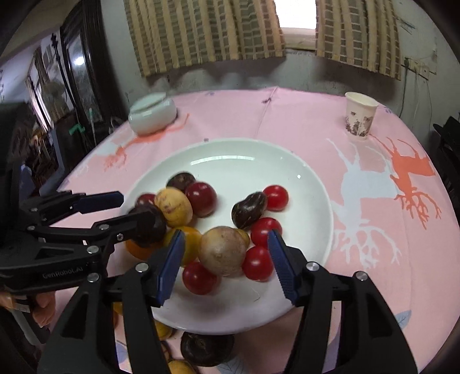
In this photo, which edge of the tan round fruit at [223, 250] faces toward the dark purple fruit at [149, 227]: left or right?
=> Left.
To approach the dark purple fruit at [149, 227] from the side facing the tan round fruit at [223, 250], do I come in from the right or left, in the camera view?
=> Right.
